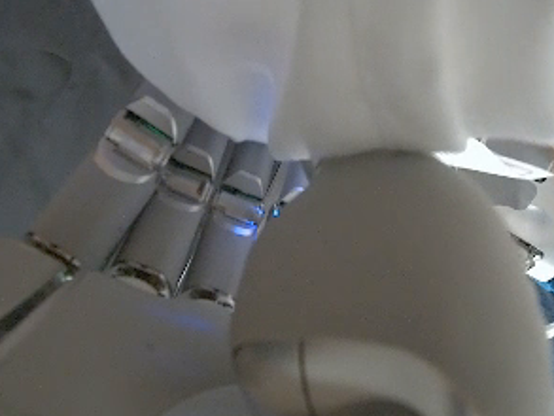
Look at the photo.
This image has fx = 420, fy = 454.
In three-dimensional space, how far apart are the spot at pixel <8, 97> and the spot at pixel <72, 12>?
Options: 70 mm | 258 mm | 134 mm | 36 mm
134 mm

In three-dimensional space, how far apart are the spot at pixel <148, 199> and the spot at pixel <174, 174>? Use mm.
9 mm.

In three-dimensional space, how far apart are the spot at pixel <203, 169> and the spot at pixel <91, 65>?
Options: 264 mm | 572 mm
572 mm

Camera distance of the spot at pixel <91, 65>?
Options: 4204 mm | 1146 mm | 598 mm | 2195 mm
598 mm

Which is nearest the camera out of the spot at pixel <72, 12> and the spot at pixel <203, 169>?
Options: the spot at pixel <72, 12> | the spot at pixel <203, 169>
the spot at pixel <203, 169>

What's farther from the viewpoint: the spot at pixel <148, 199> or the spot at pixel <8, 97>?
Options: the spot at pixel <8, 97> | the spot at pixel <148, 199>
the spot at pixel <8, 97>

how far away is the spot at pixel <174, 174> from the camera in this shot
Options: 161 mm | 109 mm
109 mm

